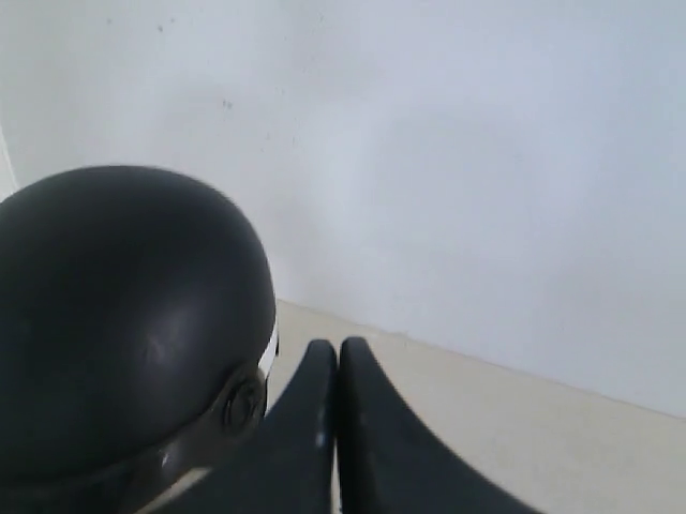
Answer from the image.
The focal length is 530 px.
Fingertips: closer than 78 mm to the black helmet?
A. No
B. Yes
A

